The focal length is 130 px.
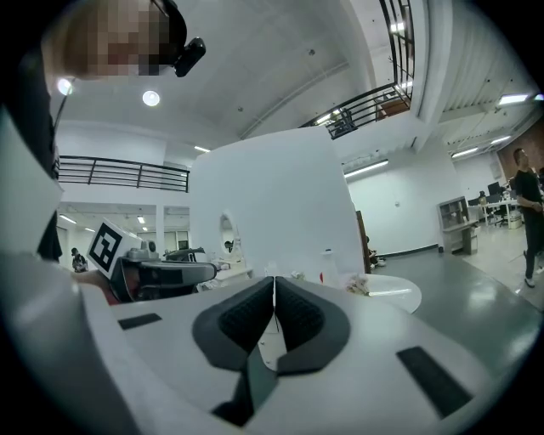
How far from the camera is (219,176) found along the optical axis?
7.330ft

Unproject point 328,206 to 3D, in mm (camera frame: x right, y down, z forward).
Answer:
(444, -54, 1013)

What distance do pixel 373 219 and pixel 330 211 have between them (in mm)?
2824

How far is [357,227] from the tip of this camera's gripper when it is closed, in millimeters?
987

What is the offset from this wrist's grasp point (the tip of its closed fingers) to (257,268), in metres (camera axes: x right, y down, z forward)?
(-0.216, 0.634, 1.415)

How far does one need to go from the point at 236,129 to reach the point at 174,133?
2737 millimetres

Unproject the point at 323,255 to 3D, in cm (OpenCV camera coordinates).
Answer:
(27.4, 23.8, 67.8)

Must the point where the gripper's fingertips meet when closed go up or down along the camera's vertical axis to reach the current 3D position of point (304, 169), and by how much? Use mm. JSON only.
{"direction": "up", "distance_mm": 470}

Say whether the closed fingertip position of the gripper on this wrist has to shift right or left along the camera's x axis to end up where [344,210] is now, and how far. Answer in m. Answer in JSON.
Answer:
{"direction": "right", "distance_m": 0.553}

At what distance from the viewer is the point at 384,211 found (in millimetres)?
2664

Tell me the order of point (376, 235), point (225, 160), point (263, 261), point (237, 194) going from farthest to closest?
point (376, 235)
point (225, 160)
point (237, 194)
point (263, 261)

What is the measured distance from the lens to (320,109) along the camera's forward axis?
161.96 inches

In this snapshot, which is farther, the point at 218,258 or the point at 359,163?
the point at 359,163

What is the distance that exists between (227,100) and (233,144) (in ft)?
10.513

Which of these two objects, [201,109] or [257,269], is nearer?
[257,269]

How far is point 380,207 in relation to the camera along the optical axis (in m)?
2.737

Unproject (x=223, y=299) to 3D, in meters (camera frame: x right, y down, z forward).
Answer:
(-0.030, 0.051, 0.064)

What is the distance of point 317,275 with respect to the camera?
3.205 ft

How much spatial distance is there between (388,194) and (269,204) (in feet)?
10.454

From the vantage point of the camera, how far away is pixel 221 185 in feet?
7.128

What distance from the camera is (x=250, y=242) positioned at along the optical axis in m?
1.617

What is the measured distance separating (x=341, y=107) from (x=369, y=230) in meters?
3.187

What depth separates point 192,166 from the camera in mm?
3549

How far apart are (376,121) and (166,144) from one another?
20.498 feet

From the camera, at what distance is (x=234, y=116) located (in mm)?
4333

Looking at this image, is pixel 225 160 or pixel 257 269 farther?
pixel 225 160

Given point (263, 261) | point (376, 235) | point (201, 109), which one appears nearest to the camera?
point (263, 261)
